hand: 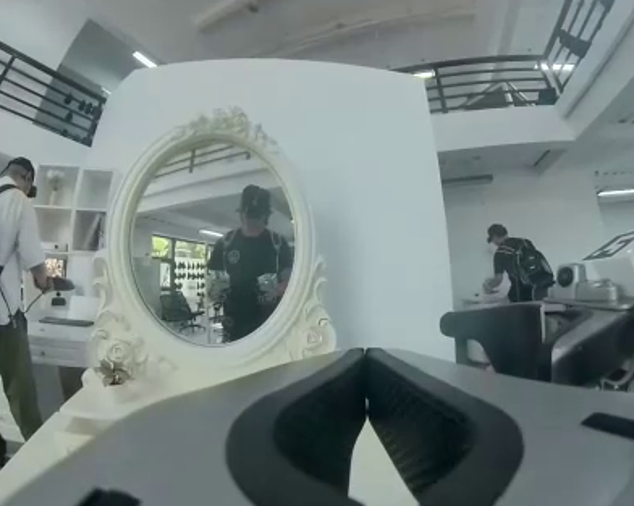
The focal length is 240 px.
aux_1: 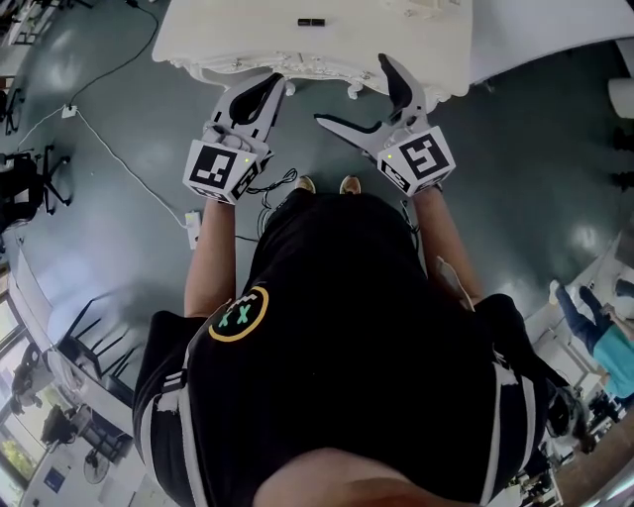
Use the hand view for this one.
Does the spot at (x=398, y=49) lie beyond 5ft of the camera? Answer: Yes
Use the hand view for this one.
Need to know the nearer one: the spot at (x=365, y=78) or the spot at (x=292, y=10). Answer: Of the spot at (x=292, y=10) and the spot at (x=365, y=78), the one nearer the lens is the spot at (x=365, y=78).
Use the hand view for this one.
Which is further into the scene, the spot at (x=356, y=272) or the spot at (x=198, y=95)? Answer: Between the spot at (x=356, y=272) and the spot at (x=198, y=95), the more distant from the lens is the spot at (x=198, y=95).
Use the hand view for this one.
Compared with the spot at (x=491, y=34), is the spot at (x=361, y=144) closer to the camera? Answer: Yes
